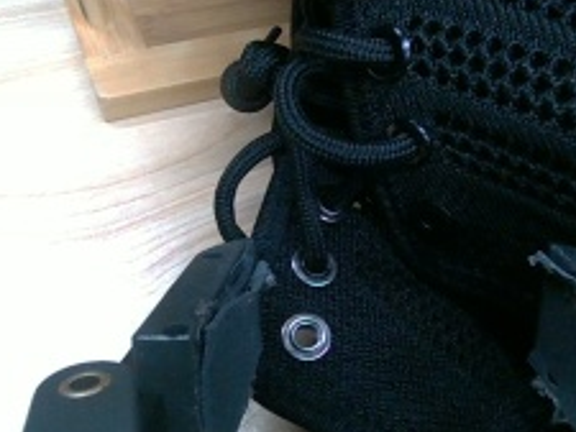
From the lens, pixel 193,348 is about 7.1 centimetres away.
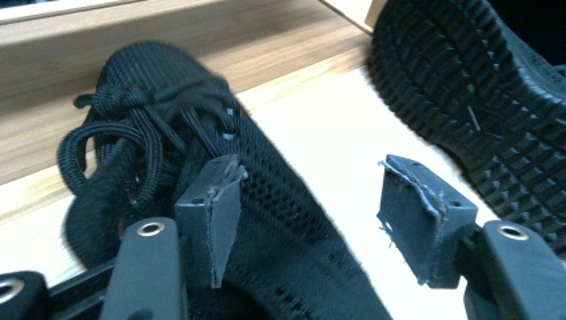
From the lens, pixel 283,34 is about 33.0 centimetres away.
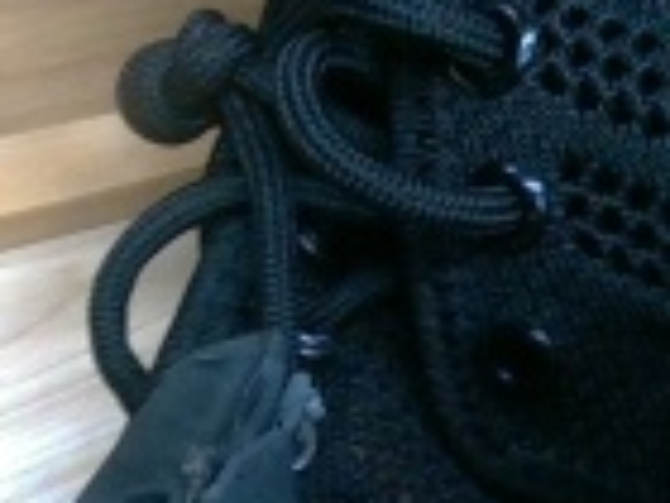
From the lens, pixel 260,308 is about 11.7 centimetres away.
